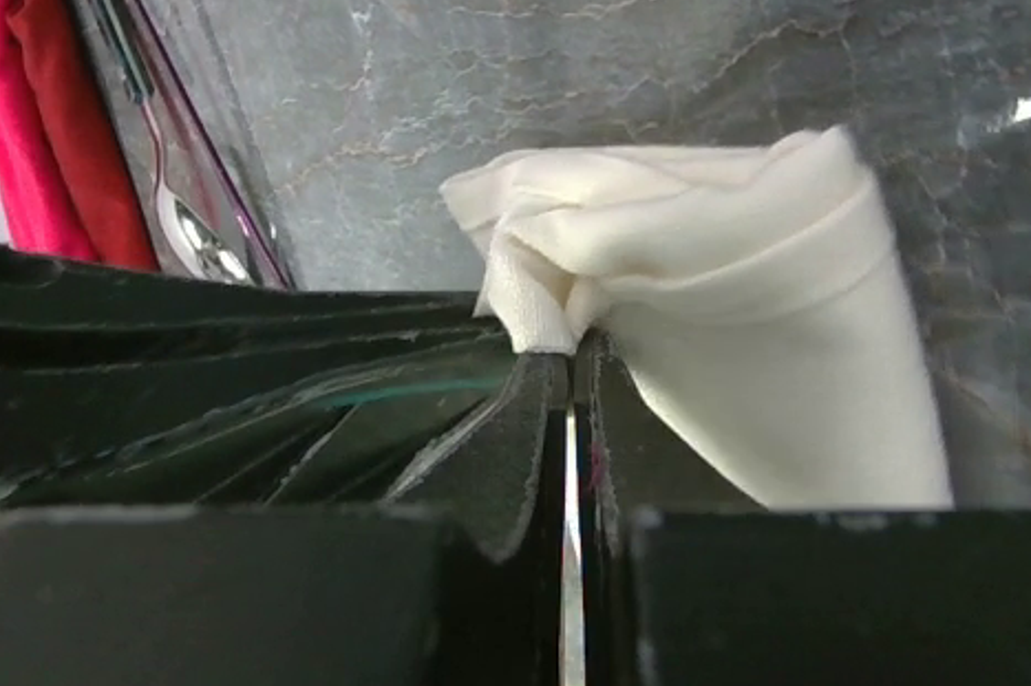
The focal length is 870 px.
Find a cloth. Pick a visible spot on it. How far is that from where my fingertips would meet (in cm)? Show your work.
Where the fingertips would meet: at (576, 352), depth ~ 14.9 cm
Cloth: at (78, 131), depth ~ 40.1 cm
Forward = object depth - fingertip depth = 40.1 - 14.9 = 25.2 cm
Right of the fingertips ~ -23.6 cm
Down from the fingertips ~ -6.8 cm
Distance = sqrt(forward**2 + right**2 + down**2) = sqrt(25.2**2 + (-23.6)**2 + (-6.8)**2) = 35.2 cm
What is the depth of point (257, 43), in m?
0.257
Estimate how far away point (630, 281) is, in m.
0.138
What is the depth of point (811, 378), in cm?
12.7
